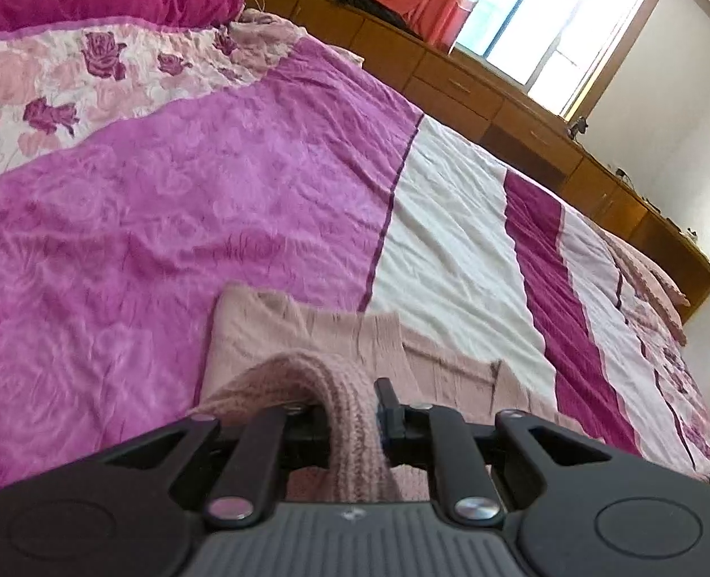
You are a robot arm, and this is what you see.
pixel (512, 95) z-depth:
219.3 cm.
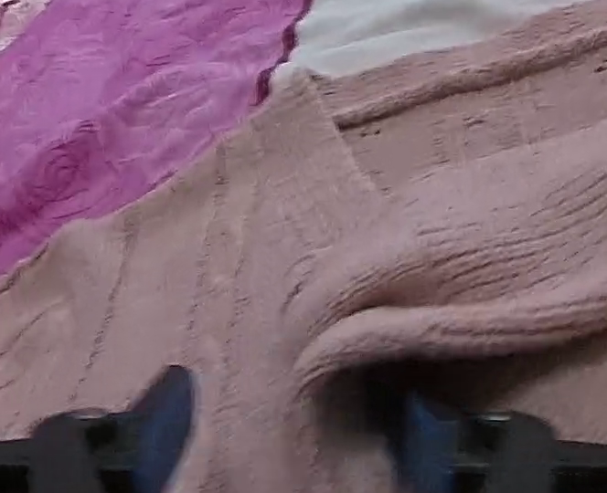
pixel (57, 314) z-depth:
27.3 cm.
